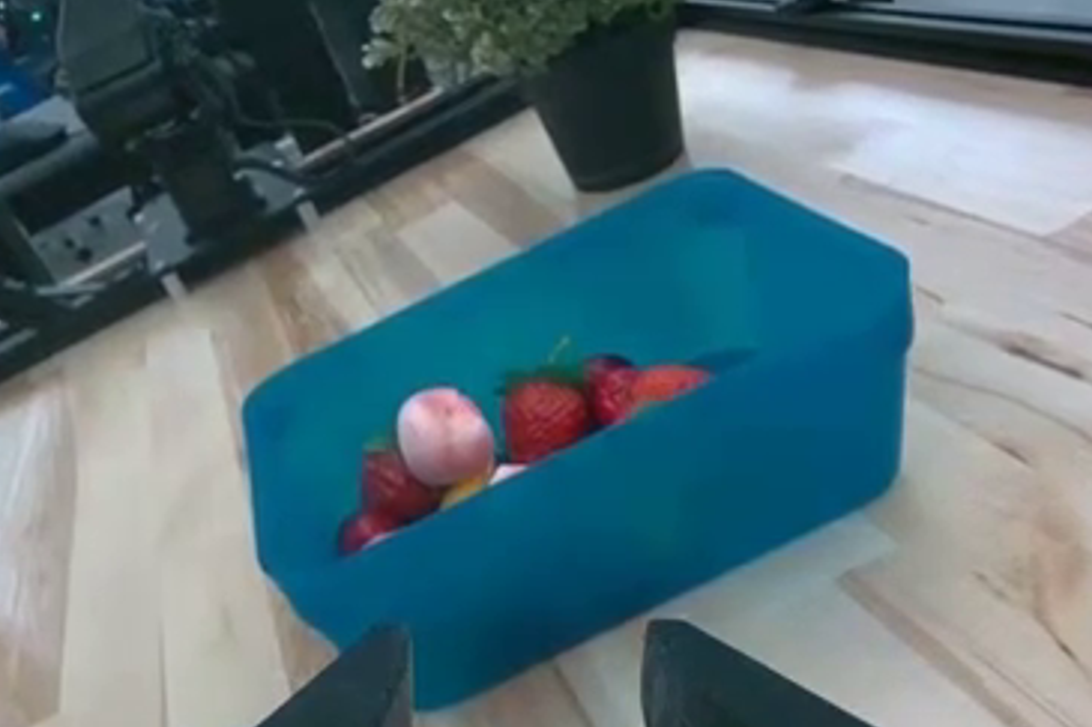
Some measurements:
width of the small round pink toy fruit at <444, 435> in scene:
31 millimetres
